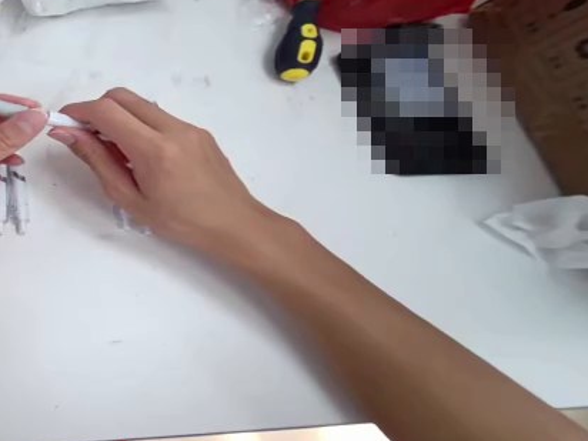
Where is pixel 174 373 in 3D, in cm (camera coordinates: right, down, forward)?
(-6.7, 13.3, 30.9)

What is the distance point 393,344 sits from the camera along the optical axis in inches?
13.01

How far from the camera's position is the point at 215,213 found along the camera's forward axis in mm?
287

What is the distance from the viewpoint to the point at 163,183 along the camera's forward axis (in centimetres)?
26.0

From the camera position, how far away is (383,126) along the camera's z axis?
502mm

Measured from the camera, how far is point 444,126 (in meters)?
0.49

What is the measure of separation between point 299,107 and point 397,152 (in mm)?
95

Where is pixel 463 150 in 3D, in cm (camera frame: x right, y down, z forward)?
(11.6, -7.5, 48.6)

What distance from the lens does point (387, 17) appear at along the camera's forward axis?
510 mm

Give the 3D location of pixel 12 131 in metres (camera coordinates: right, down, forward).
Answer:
(-0.139, -0.067, 0.219)

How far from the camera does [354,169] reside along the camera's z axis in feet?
1.61

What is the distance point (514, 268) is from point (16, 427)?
409 mm

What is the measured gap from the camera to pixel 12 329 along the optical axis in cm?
26.2

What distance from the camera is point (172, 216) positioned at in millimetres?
278
